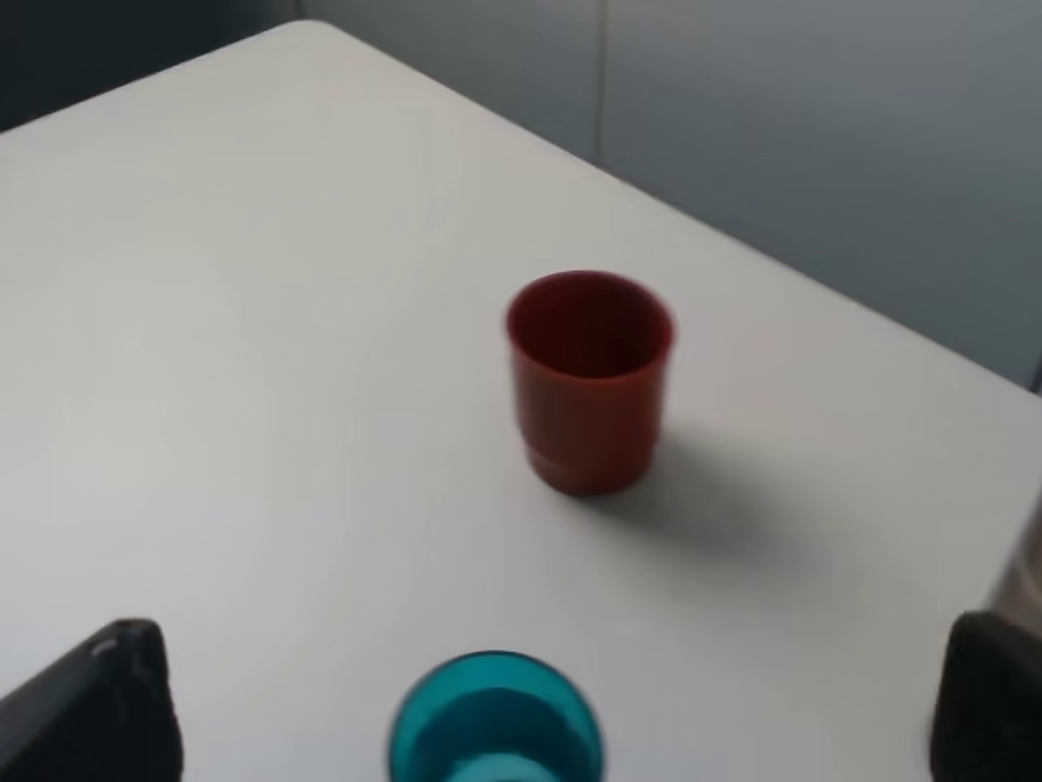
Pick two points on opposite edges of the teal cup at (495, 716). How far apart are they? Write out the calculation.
Real size ≈ 6.5 cm
Edge pixels: (396, 716), (595, 716)
Size in pixels = 595 − 396 = 199 px
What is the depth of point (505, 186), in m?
0.697
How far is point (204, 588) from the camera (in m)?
0.463
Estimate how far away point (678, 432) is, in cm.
53.9
